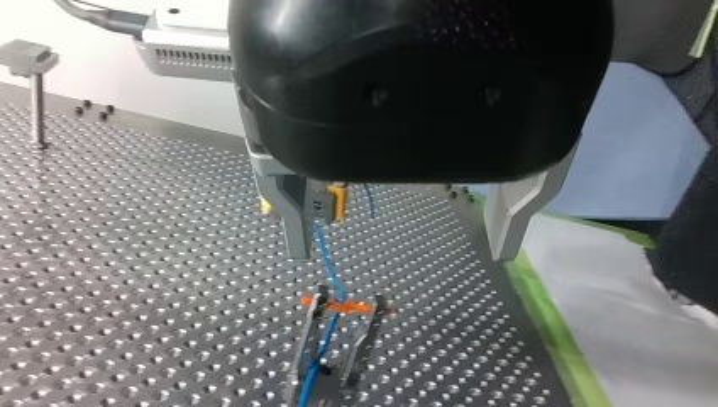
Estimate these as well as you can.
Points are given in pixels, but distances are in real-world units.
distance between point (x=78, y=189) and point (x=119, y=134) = 15 centimetres
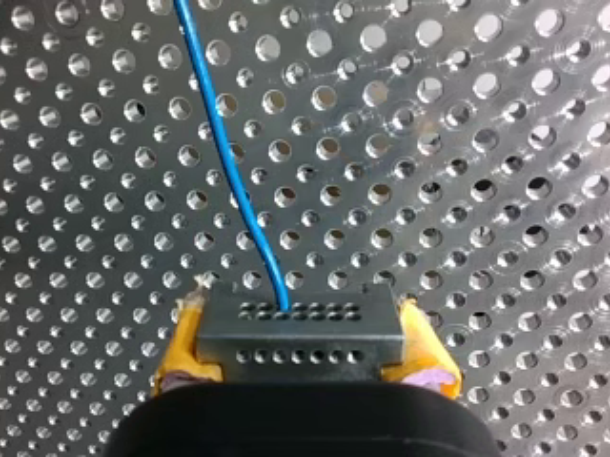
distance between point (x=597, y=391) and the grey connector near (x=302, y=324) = 19 centimetres
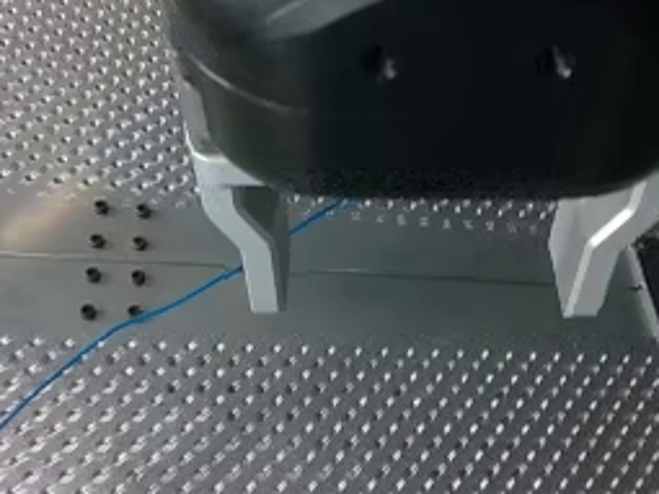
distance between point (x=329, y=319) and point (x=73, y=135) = 25 centimetres
